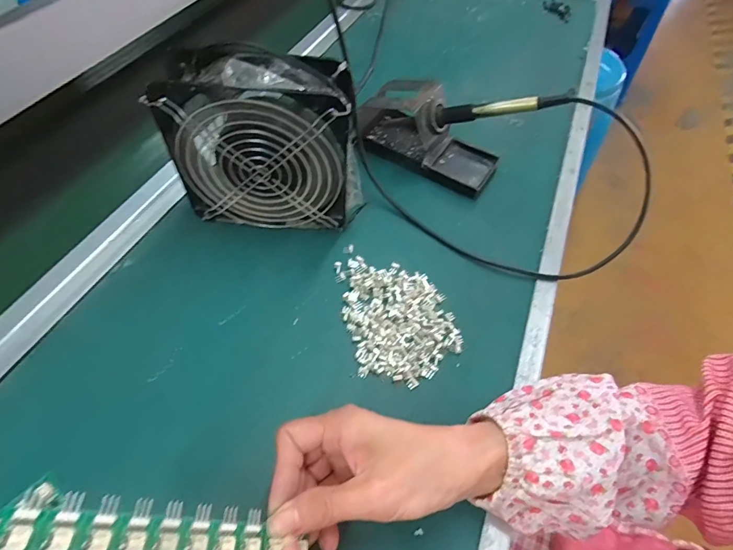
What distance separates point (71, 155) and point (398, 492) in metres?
0.587

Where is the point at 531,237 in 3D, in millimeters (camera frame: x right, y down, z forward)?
(173, -39, 424)

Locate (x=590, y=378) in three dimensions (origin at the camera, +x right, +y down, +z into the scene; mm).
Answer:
(163, 75, 294)

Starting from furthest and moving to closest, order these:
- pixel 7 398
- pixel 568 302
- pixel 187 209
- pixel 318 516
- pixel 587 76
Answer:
1. pixel 568 302
2. pixel 587 76
3. pixel 187 209
4. pixel 7 398
5. pixel 318 516

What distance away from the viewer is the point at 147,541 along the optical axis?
0.177m

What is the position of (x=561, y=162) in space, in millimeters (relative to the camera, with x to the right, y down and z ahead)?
(239, -138, 494)

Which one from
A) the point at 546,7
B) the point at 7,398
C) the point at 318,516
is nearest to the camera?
the point at 318,516

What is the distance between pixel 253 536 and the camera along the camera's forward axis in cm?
20.6

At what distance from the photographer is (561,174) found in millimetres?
485

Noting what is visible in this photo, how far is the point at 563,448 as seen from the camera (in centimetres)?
24.1

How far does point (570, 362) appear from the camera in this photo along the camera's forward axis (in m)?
1.855

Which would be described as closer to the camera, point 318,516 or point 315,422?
point 318,516

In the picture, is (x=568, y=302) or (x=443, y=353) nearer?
(x=443, y=353)

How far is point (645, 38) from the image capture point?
1.893 m

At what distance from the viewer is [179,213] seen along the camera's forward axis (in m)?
0.406

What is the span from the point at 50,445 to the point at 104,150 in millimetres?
422

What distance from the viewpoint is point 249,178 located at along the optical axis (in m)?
0.353

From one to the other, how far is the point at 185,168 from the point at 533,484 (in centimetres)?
34.9

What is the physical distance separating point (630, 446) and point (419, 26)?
679 mm

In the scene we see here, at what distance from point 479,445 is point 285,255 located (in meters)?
0.245

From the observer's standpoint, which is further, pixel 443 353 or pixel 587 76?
pixel 587 76

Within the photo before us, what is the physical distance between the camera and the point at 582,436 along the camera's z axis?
245mm

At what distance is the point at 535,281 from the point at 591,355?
1722 millimetres
